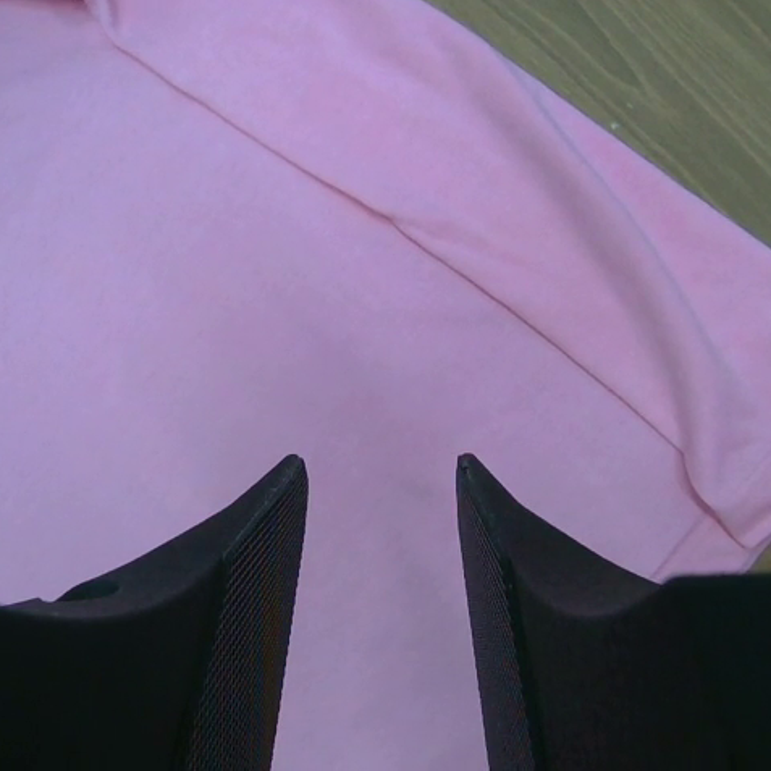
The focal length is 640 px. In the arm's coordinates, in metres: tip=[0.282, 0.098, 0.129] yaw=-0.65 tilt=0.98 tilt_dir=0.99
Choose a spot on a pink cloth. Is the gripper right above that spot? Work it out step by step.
Pink cloth: pixel (207, 236)
Going straight down, the gripper lands at: (420, 464)
Gap right in the picture ≈ -0.093 m
Gap up in the picture ≈ 0.103 m
Picture right, in the arm's axes = (cos(yaw), sin(yaw)) = (cos(-0.65), sin(-0.65)) = (0.796, -0.605)
Picture up, in the arm's axes = (-sin(yaw), cos(yaw)) = (0.605, 0.796)
Move = gap right * picture right + gap up * picture up = -0.093 * (0.796, -0.605) + 0.103 * (0.605, 0.796) = (-0.012, 0.138) m
Target = tip + move = (0.282, 0.098) + (-0.012, 0.138) = (0.270, 0.236) m
Distance to move = sqrt((-0.012)^2 + 0.138^2) = 0.139 m
Lined up (within 0.02 m)? 0.139 >= 0.02, so no
